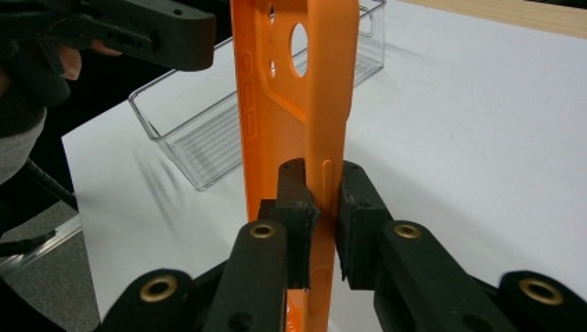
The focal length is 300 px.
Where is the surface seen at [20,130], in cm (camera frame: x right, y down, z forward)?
(-16.4, -2.1, 18.0)

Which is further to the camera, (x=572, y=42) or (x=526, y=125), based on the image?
(x=572, y=42)

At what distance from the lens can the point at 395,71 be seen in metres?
0.335

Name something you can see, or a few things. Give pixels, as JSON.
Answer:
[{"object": "case", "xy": [298, 104]}]

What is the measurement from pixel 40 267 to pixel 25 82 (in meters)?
1.196

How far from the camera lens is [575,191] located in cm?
20.4

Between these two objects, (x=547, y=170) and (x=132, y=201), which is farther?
(x=132, y=201)

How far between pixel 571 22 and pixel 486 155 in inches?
10.05

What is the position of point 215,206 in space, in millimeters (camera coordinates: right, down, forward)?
(-70, 37, 272)

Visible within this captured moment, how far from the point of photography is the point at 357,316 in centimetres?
18.7

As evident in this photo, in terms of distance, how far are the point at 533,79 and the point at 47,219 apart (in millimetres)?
1496

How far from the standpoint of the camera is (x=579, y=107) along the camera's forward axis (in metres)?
0.246

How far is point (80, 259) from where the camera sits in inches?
39.85

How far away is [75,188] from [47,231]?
105.2 centimetres

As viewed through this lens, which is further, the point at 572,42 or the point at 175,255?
the point at 572,42

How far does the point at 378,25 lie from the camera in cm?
31.8

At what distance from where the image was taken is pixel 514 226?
0.199 meters

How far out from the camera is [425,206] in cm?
22.3
